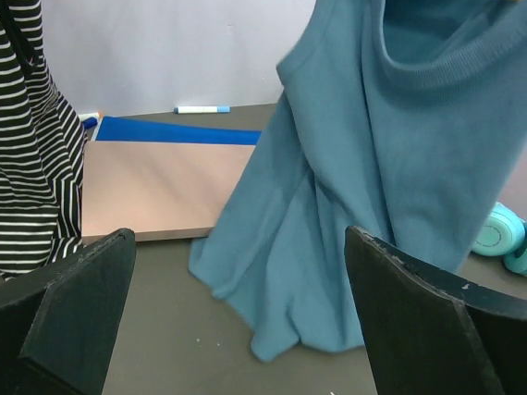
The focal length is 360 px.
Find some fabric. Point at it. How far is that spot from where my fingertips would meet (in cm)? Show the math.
Where the fingertips would meet: pixel (238, 236), depth: about 14.9 cm
Fabric: pixel (394, 135), depth: about 30.0 cm
Ahead = object depth - fingertip depth = 30.0 - 14.9 = 15.1 cm
Right of the fingertips: about 13.1 cm
Down from the fingertips: about -6.4 cm
Straight-line distance = sqrt(ahead^2 + right^2 + down^2) = sqrt(15.1^2 + 13.1^2 + (-6.4)^2) = 21.0 cm
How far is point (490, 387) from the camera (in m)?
0.06
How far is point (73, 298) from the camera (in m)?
0.10
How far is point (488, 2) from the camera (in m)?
0.24
